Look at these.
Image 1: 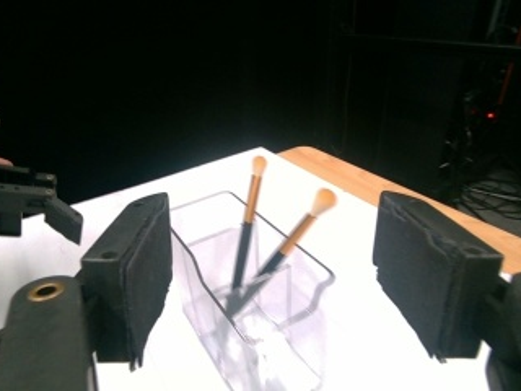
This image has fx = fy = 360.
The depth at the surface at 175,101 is 37.4 in.
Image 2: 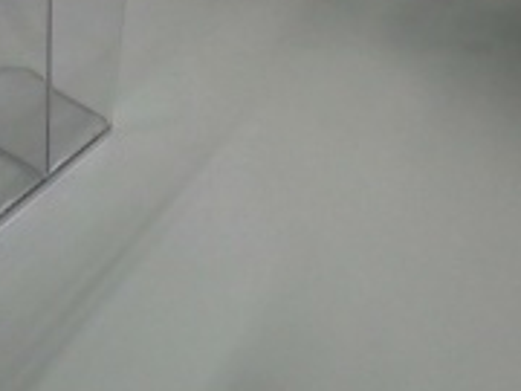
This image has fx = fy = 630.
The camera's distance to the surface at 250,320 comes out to 8.0 in.
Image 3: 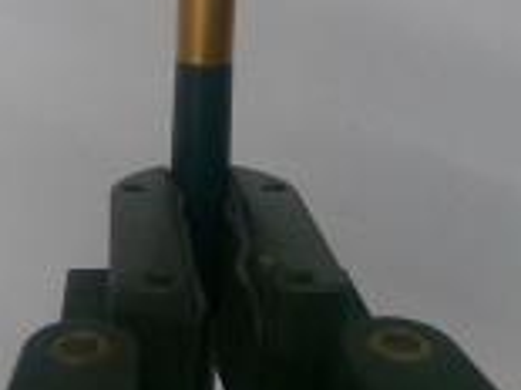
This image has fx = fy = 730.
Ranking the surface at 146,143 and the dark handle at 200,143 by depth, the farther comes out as the surface at 146,143.
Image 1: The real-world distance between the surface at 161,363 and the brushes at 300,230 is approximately 6.1 in.
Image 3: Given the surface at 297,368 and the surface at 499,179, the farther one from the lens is the surface at 499,179.
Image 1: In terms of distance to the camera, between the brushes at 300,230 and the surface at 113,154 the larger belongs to the surface at 113,154.
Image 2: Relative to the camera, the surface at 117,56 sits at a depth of 8.8 in.
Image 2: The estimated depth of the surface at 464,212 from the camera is 10.5 in.
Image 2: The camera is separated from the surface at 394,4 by 15.3 in.
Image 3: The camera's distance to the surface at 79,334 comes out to 2.7 in.
